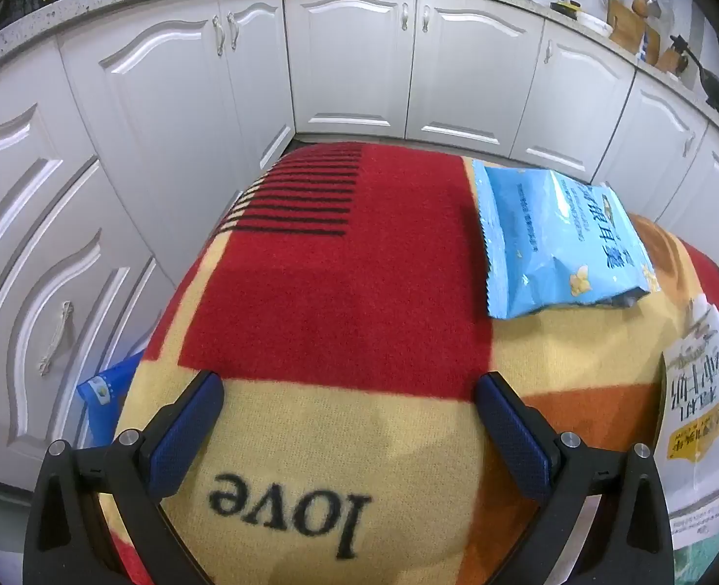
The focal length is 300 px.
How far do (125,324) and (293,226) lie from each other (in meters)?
0.450

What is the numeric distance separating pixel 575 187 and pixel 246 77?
847 millimetres

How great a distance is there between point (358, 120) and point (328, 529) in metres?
1.242

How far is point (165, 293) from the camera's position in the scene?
1.636 feet

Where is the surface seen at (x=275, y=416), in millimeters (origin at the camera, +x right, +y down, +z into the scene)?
(-26, 38, 84)

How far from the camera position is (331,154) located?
16.6 centimetres

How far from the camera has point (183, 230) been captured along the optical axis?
0.536 metres

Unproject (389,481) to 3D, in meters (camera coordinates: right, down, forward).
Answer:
(0.009, 0.055, 0.075)

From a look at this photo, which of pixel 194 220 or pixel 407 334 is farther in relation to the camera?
pixel 194 220

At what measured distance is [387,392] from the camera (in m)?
0.091

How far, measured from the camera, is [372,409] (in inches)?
3.45

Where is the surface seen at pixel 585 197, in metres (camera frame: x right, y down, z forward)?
(0.095, -0.039, 0.095)

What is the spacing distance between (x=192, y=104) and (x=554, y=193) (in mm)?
634

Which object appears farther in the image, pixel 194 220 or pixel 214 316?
pixel 194 220

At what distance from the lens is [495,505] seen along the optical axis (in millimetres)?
70

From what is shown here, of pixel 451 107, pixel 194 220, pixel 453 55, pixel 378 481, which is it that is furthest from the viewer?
pixel 451 107

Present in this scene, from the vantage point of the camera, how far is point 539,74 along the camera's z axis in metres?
0.730

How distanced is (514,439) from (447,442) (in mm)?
21

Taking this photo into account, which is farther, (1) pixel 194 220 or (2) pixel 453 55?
(2) pixel 453 55

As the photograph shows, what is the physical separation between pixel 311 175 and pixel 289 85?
1091mm

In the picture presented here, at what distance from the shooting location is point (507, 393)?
0.266 feet

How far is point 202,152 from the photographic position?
538 mm

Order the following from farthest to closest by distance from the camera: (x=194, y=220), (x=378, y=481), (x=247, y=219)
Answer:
(x=194, y=220)
(x=247, y=219)
(x=378, y=481)
